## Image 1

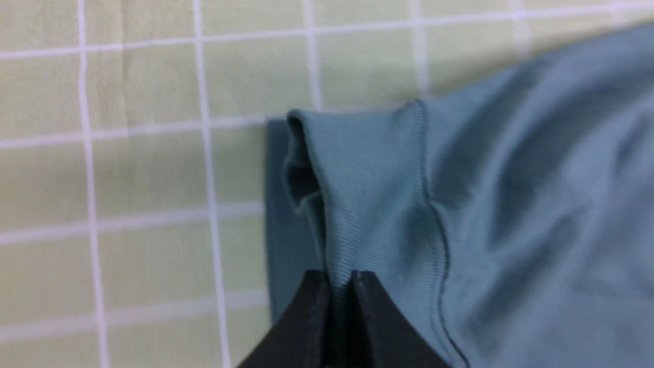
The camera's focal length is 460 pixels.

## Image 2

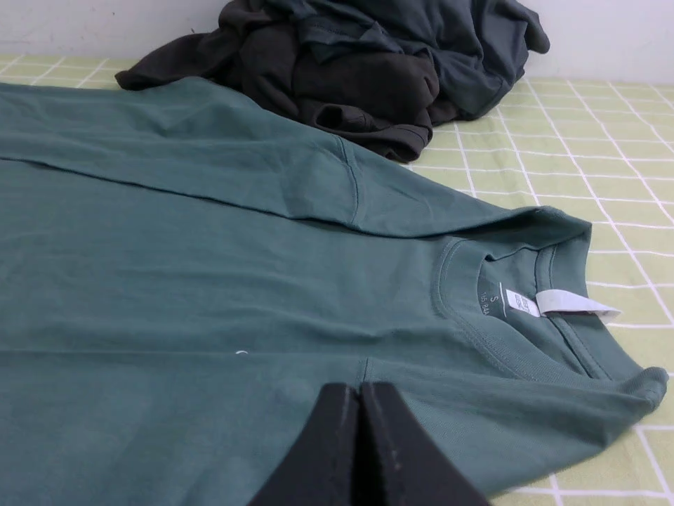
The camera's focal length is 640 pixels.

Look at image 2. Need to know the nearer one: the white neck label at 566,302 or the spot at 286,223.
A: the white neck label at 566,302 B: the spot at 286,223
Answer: A
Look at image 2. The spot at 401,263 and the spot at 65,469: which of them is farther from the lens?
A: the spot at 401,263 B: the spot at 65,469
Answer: A
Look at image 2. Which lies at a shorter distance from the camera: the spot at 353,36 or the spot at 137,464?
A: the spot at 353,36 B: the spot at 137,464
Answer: B
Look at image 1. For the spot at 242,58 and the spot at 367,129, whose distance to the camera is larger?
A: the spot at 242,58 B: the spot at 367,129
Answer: A
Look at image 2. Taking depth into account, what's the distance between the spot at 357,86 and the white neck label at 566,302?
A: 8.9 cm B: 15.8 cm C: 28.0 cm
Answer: C
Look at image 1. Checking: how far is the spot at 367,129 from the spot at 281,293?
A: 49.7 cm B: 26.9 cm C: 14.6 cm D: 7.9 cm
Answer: D
